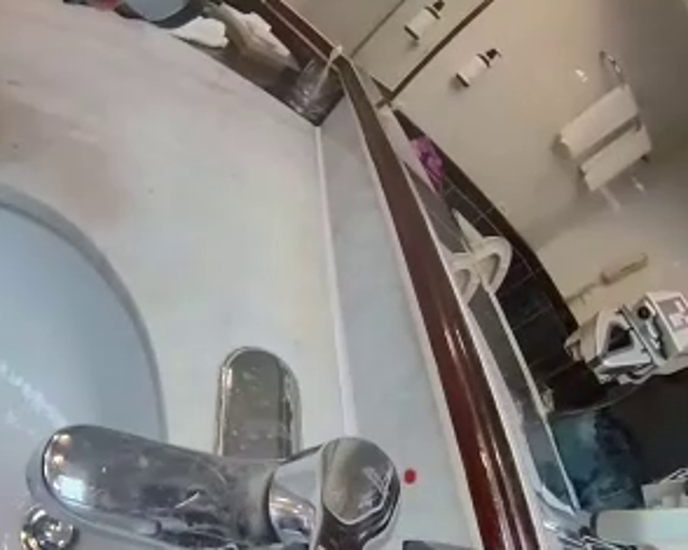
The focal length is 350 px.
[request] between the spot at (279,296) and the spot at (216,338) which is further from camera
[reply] spot at (279,296)
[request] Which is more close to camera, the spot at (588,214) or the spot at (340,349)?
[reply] spot at (340,349)
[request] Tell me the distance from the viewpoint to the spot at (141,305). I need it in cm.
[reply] 24.0
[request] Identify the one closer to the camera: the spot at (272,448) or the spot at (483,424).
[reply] spot at (483,424)
